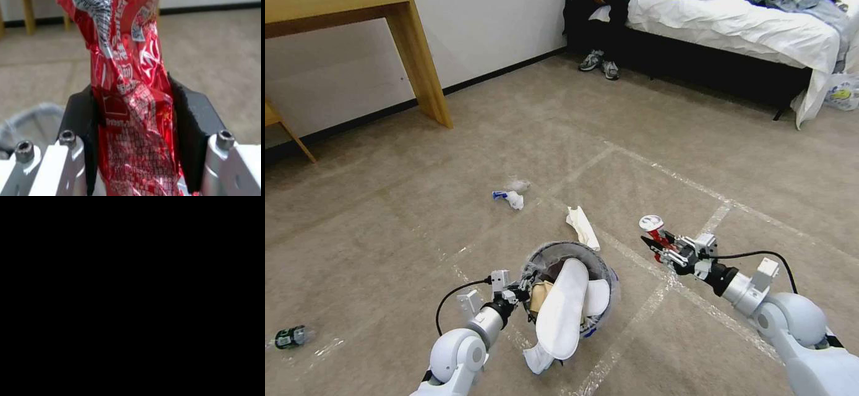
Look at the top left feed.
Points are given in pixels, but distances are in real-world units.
The vector from the spot at (x=163, y=3) to the spot at (x=230, y=20) has a length of 0.6 m.
Seen from the camera, the spot at (x=241, y=76) lies at a depth of 1.2 m.
The distance between the lens and the spot at (x=213, y=97) is 1.0 m.
As for the spot at (x=35, y=28) and the spot at (x=10, y=49), the farther away is the spot at (x=35, y=28).
Between the spot at (x=230, y=20) and the spot at (x=253, y=139), the greater distance from the camera belongs to the spot at (x=230, y=20).
Measured from the camera, the spot at (x=163, y=3) is 2.0 m away.
The spot at (x=253, y=139) and the spot at (x=241, y=76) are 0.4 m apart.
Straight-line distance, the spot at (x=213, y=97) to the spot at (x=35, y=28): 1.6 m.
